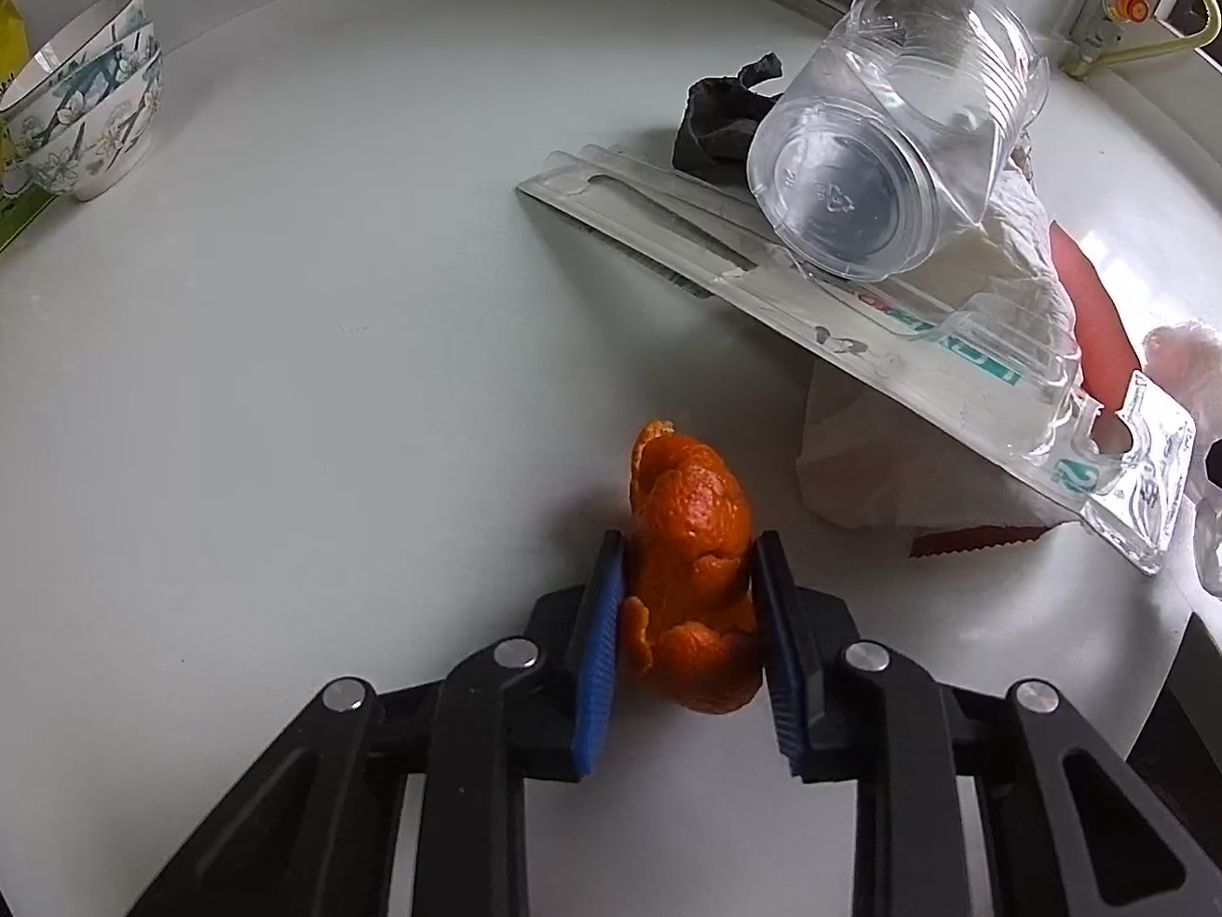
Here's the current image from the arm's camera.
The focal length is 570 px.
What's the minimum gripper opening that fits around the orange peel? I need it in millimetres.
about 24 mm
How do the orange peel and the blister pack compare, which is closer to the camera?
the orange peel
